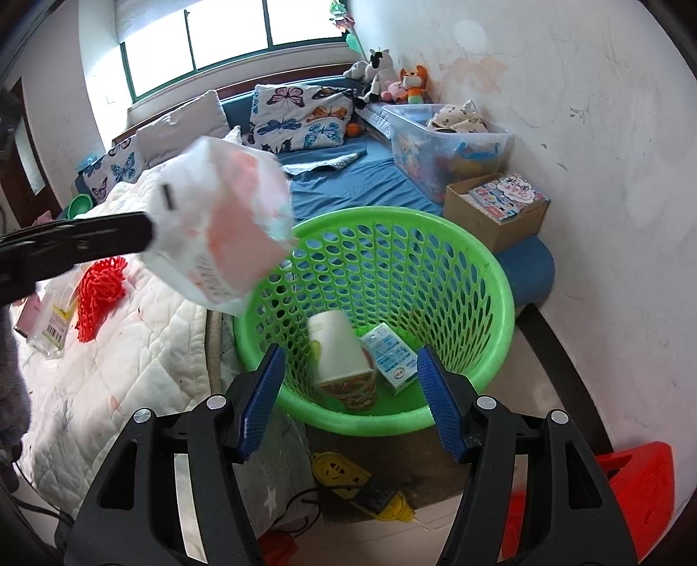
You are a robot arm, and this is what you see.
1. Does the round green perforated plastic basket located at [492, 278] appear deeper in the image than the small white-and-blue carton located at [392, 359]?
Nope
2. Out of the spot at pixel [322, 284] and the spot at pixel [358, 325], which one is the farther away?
spot at pixel [358, 325]
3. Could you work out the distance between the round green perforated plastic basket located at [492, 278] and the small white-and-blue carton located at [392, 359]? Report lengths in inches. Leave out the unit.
8.5
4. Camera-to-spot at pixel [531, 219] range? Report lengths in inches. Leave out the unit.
24.5
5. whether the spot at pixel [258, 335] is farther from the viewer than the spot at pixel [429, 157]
Nope
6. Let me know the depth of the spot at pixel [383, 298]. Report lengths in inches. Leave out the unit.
16.8
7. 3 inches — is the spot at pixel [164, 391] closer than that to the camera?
Nope
